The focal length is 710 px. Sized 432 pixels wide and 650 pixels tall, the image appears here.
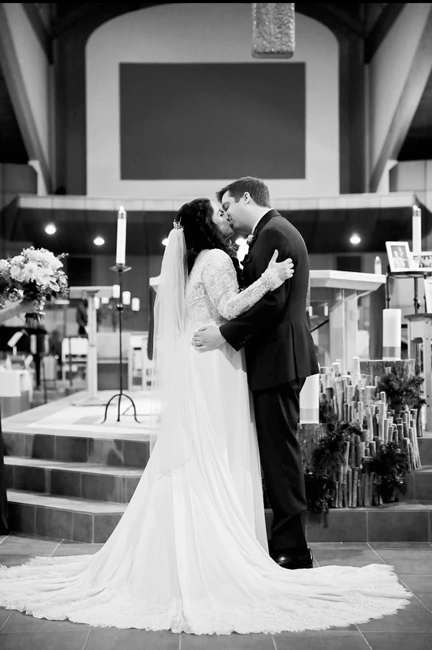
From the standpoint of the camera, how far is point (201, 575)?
2.63m

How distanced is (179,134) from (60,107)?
101 inches

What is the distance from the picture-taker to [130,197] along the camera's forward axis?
13.5 meters

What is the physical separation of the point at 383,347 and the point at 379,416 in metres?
0.99

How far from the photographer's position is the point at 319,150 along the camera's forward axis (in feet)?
47.6

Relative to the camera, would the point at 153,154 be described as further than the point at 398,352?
Yes

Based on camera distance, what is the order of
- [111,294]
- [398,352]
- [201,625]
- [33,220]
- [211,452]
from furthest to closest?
[33,220] > [111,294] > [398,352] > [211,452] > [201,625]

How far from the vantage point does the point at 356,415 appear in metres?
3.77

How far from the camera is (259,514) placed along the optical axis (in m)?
2.96

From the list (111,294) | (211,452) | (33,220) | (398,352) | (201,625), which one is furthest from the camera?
(33,220)

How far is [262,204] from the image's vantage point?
308 centimetres

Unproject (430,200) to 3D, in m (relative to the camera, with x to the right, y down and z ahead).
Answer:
(4.34, -2.52, 14.34)

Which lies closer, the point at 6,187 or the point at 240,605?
the point at 240,605

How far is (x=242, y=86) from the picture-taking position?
14398mm

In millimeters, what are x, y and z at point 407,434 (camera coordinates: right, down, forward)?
(1047, 602, 3885)

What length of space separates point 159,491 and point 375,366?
173 centimetres

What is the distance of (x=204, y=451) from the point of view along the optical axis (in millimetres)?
2857

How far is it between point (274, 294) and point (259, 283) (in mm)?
87

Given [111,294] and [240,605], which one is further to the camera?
[111,294]

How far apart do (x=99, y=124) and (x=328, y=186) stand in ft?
15.9

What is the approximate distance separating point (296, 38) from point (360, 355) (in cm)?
691

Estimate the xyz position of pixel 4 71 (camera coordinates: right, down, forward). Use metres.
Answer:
(-3.39, -4.07, 11.37)

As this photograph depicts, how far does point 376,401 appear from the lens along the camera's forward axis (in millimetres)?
3844
